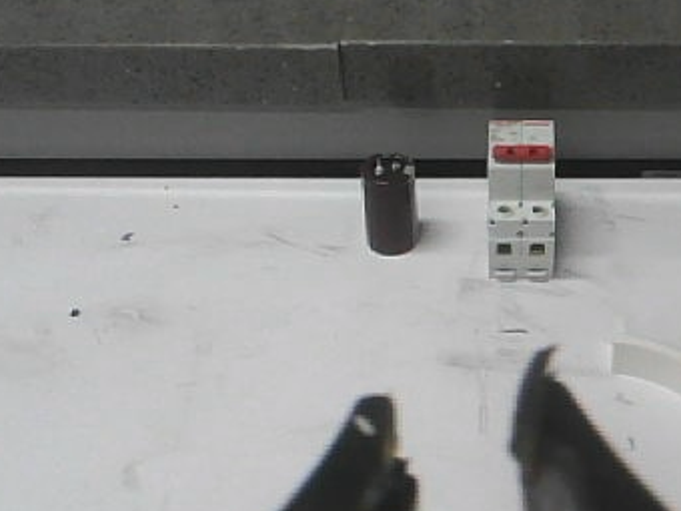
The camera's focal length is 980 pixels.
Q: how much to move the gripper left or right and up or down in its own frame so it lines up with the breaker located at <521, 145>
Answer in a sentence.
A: Move the gripper 3.3 centimetres to the right and 8.5 centimetres down.
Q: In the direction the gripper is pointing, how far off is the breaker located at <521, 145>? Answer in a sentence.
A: The fingertips would draw even with the breaker located at <521, 145> after a forward move of 38.8 centimetres.
